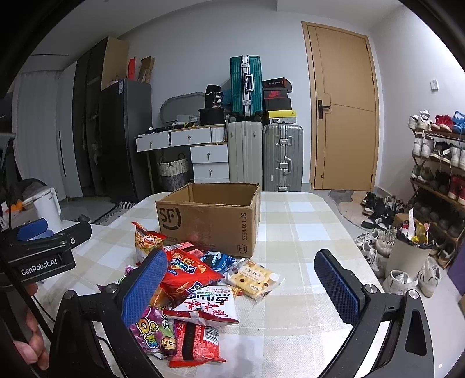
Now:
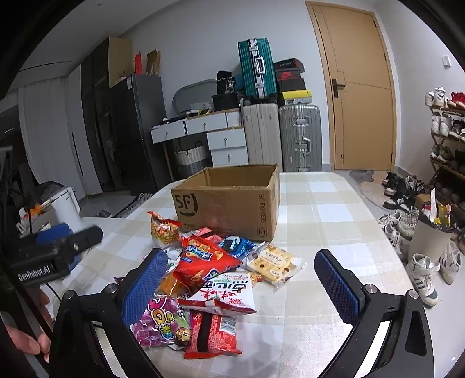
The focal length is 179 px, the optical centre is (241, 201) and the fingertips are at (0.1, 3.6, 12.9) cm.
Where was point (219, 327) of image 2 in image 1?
[203, 337]
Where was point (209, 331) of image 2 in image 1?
[194, 341]
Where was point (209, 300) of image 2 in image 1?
[194, 311]
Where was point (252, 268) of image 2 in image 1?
[232, 282]
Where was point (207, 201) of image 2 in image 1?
[190, 216]
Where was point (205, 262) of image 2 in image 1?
[189, 275]
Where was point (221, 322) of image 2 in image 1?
[205, 332]
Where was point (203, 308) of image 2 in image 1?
[187, 318]
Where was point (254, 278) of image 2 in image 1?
[234, 292]
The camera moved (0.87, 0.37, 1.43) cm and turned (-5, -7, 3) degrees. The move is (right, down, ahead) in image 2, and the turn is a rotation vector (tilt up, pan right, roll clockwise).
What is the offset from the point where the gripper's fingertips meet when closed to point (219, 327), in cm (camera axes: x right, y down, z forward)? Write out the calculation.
In image 1: (203, 337)
Lens distortion: too large to triangulate
Depth by eye ≈ 16.2 cm
Right of the camera ≈ -2.4 cm
Down from the camera ≈ 14.1 cm
Offset = (right, down, depth) - fingertips = (-2.4, 14.1, 16.2) - (0.1, 3.6, 12.9) = (-2.5, 10.5, 3.3) cm
If I closed now, would that point be between the fingertips? no
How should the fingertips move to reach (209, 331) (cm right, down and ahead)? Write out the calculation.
In image 1: (194, 341)
Lens distortion: too large to triangulate
Depth by eye ≈ 15.7 cm
Right of the camera ≈ -3.5 cm
Down from the camera ≈ 14.4 cm
Offset = (right, down, depth) - fingertips = (-3.5, 14.4, 15.7) - (0.1, 3.6, 12.9) = (-3.6, 10.8, 2.8) cm
If I closed now, would that point be between the fingertips? no
